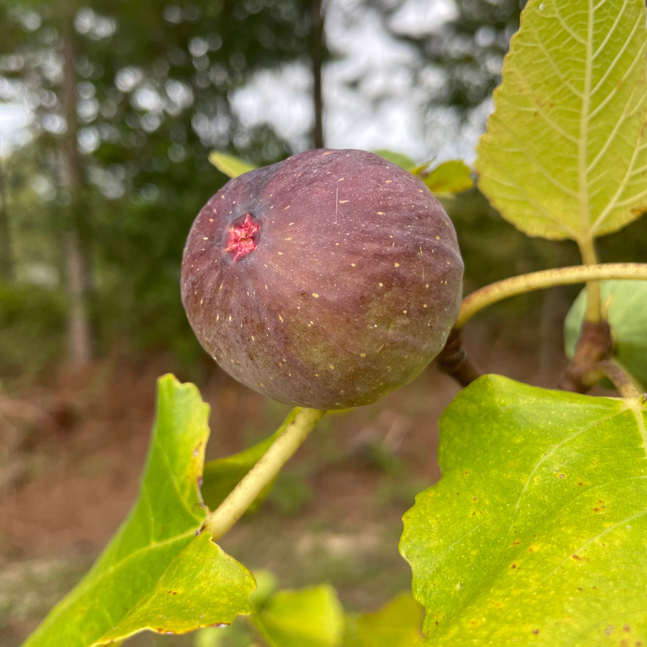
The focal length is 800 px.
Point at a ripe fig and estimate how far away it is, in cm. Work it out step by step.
Location: (323, 279)
Opposite edges: (182, 286), (461, 269)
Size in pixels = sqrt((461 - 182)^2 + (286 - 269)^2) = 280 px
Actual size: about 4.5 cm
Depth = focal length * actual size / size in pixels = 800 * 4.5 / 280 = 12.9 cm
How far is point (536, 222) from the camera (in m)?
0.17
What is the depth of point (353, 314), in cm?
12.3
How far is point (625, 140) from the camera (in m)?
0.14
